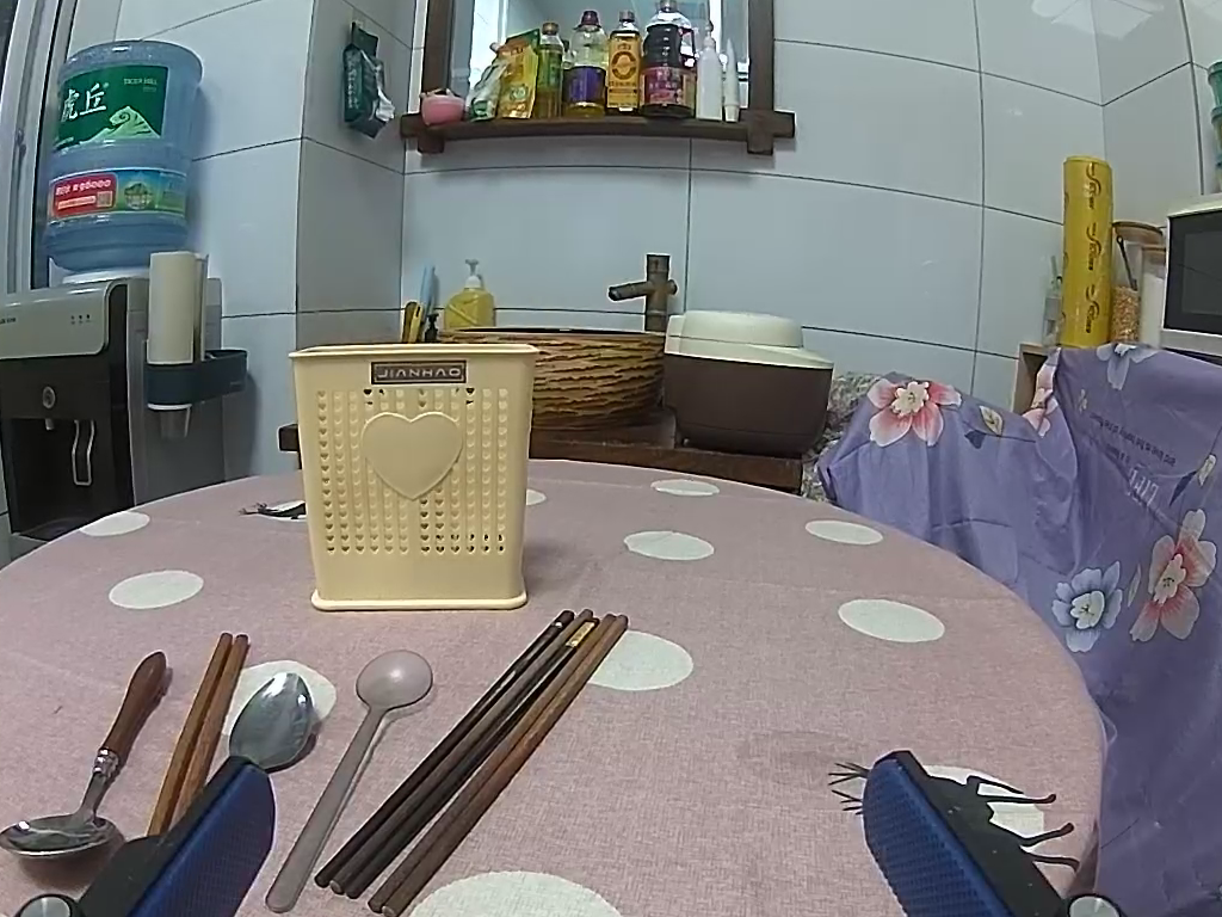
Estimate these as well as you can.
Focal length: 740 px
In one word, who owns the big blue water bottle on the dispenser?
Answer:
Unknown
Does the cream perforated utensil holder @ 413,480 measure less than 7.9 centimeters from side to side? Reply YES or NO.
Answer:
NO.
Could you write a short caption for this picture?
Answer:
Chopsticks and spoons lie beside a cream utensil holder on a round table in a tiled room.
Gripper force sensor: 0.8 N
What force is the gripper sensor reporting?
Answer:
The gripper force sensor is reporting 0.8 N.
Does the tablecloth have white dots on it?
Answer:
Yes, the tablecloth has white dots on it.
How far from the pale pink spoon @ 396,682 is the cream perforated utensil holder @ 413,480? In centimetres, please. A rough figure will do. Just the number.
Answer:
13
